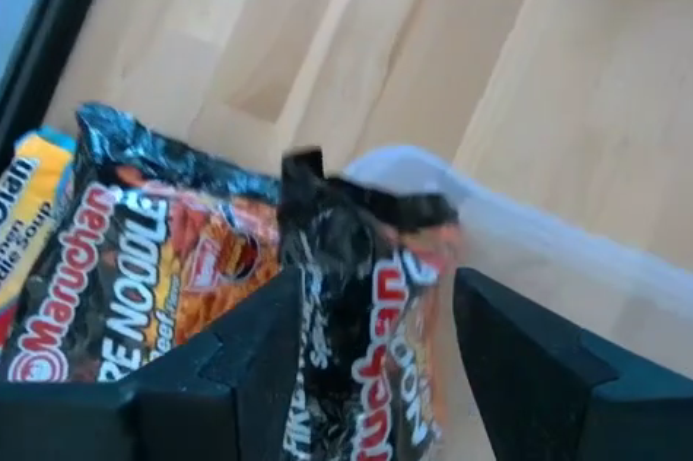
Query: Gripper-to-dark maroon noodle packet at (358,302) alignment offset, please. Answer in inches.
Result: Lining the jaws up with the dark maroon noodle packet at (358,302) requires a translation of 0.1 in left and 0.3 in down.
Query: What forward distance along the gripper's pointing direction separates the fingertips from the dark maroon noodle packet at (358,302), in inches?
Result: Depth-wise, along the approach, the dark maroon noodle packet at (358,302) lies in front of the fingers by 0.2 in.
